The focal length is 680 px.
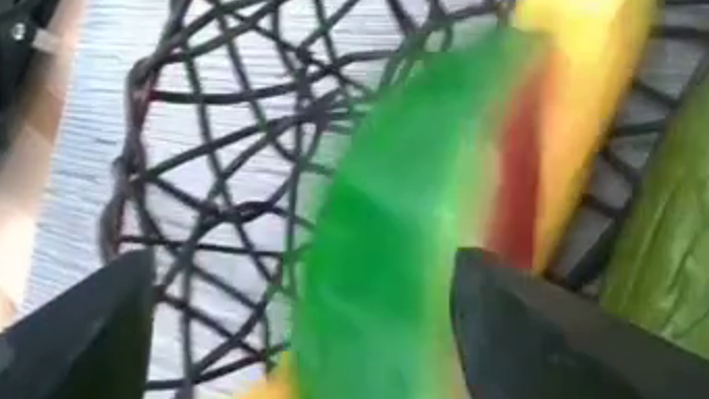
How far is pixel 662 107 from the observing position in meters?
0.22

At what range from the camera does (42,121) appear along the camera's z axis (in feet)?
1.21

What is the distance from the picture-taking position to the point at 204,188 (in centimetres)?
30.6

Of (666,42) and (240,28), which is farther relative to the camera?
(240,28)

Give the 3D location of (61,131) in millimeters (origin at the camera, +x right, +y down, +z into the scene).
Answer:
(-165, -38, 360)

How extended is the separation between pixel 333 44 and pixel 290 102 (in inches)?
1.21

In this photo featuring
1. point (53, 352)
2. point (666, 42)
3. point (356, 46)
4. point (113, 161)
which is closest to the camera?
point (53, 352)

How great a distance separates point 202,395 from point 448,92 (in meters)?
0.19

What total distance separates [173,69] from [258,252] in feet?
0.35

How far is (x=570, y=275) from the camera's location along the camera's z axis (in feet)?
0.72

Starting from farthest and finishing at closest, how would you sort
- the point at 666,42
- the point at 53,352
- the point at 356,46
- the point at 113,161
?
1. the point at 113,161
2. the point at 356,46
3. the point at 666,42
4. the point at 53,352

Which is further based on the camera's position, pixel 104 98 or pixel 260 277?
pixel 104 98

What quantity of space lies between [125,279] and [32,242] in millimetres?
311

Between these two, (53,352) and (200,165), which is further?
(200,165)

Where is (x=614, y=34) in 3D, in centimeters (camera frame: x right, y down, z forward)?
(5.8, -3.8, 16.5)

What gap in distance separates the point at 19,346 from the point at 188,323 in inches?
9.33

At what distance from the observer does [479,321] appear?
0.10 meters

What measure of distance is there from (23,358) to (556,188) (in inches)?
5.01

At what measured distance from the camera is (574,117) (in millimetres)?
164

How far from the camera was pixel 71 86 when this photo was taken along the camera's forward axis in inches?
14.24

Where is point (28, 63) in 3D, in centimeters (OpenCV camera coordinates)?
(-19.8, -8.3, 38.2)

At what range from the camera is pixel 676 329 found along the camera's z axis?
0.547 ft

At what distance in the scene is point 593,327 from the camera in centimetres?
8.3
